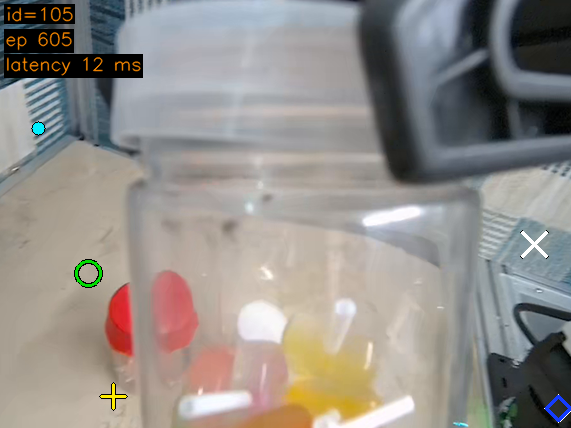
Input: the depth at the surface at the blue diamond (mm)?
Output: 414
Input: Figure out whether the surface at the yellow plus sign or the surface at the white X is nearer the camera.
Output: surface at the yellow plus sign
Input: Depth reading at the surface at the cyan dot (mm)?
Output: 711
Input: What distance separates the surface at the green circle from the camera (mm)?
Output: 549
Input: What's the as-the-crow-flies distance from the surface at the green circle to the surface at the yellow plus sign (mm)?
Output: 168
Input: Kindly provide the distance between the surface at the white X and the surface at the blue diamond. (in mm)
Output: 348
